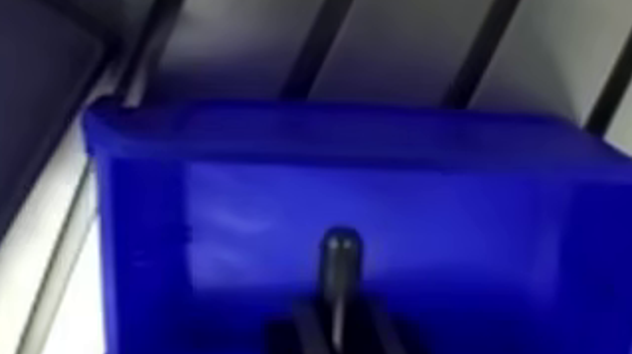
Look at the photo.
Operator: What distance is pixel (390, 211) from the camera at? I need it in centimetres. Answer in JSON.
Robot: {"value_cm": 26.2}
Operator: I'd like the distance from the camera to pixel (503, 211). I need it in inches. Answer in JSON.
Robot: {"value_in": 10.4}
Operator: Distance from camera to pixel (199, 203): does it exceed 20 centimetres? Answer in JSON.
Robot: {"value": true}
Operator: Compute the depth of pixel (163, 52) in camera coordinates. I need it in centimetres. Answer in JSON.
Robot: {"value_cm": 24.6}
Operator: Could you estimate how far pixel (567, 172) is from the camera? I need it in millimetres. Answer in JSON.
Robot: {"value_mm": 182}
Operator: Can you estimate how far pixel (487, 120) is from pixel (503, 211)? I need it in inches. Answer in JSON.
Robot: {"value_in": 1.9}
